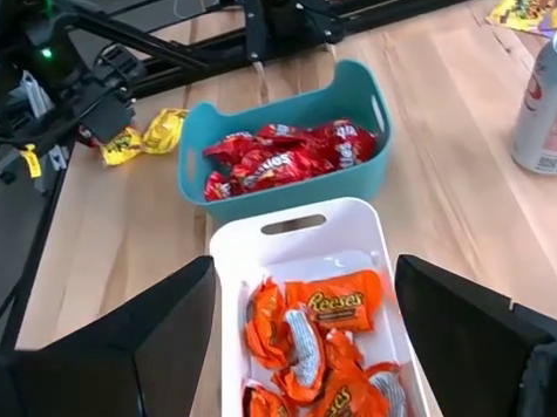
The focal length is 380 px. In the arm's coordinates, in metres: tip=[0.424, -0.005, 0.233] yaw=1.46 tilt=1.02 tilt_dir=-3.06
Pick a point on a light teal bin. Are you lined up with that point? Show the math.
Light teal bin: pixel (350, 100)
Spot straight below the gripper: (372, 397)
Gap right in the picture ≈ 0.019 m (measured in the arm's xy plane; from this camera angle, the point appears left of the landing spot)
Gap up in the picture ≈ 0.293 m
Picture right, in the arm's axes = (cos(yaw), sin(yaw)) = (cos(1.46), sin(1.46)) = (0.111, 0.994)
Picture up, in the arm's axes = (-sin(yaw), cos(yaw)) = (-0.994, 0.111)
Move = gap right * picture right + gap up * picture up = 0.019 * (0.111, 0.994) + 0.293 * (-0.994, 0.111) = (-0.289, 0.051) m
Goal = tip + move = (0.424, -0.005) + (-0.289, 0.051) = (0.135, 0.046) m
Distance to move = sqrt((-0.289)^2 + 0.051^2) = 0.293 m
Lined up (within 0.02 m)? 0.293 >= 0.02, so no
